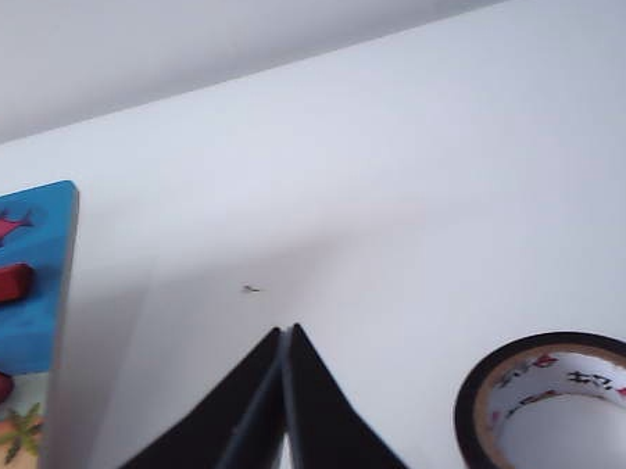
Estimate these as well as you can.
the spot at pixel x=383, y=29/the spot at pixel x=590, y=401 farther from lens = the spot at pixel x=383, y=29
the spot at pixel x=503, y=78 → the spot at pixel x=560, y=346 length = 9.4 inches
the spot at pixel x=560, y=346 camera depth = 7.6 inches
